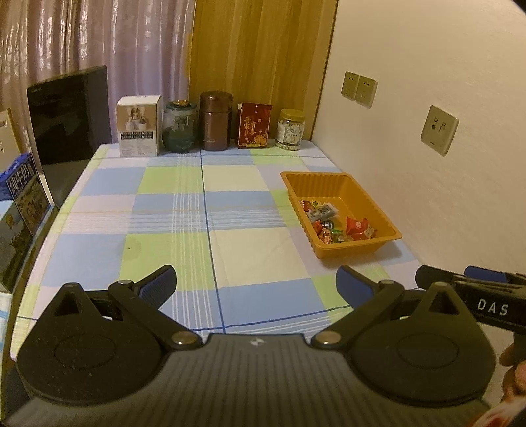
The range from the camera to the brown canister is 28.9 inches.
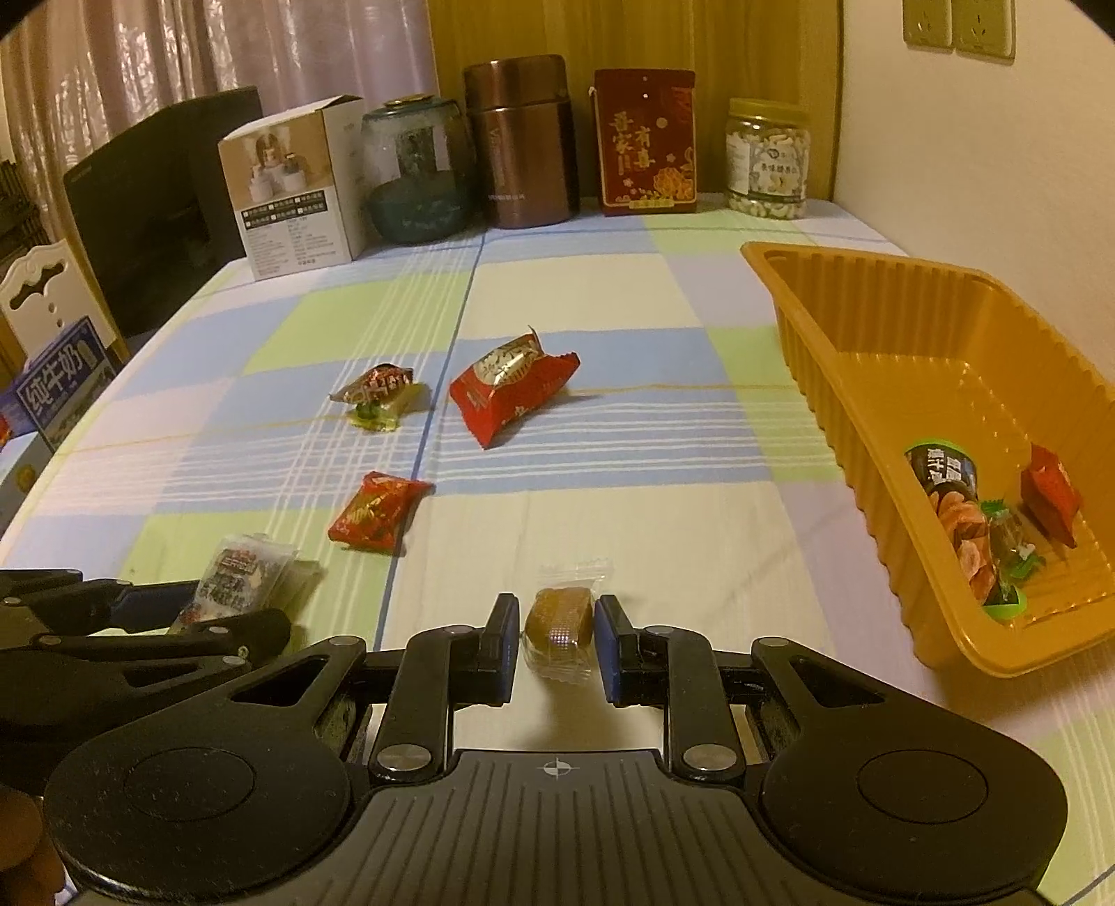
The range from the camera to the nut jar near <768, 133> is 17.2 inches.
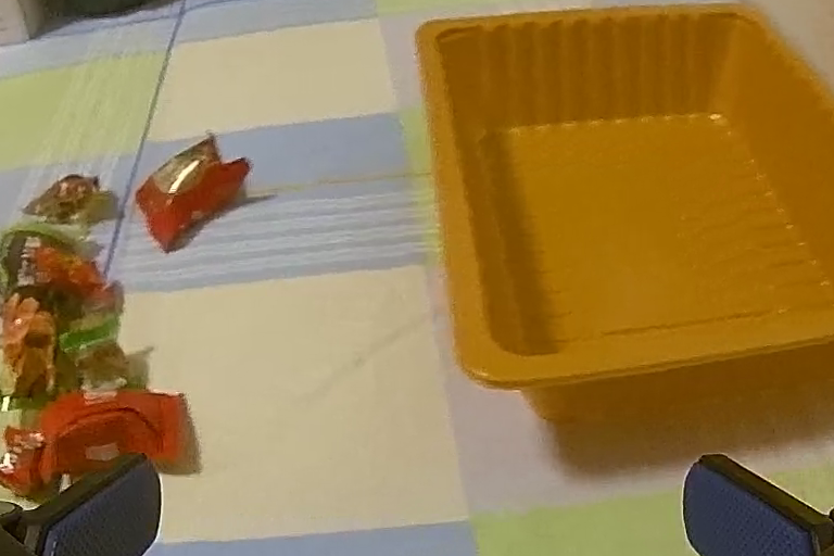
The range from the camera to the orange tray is 16.4 inches.
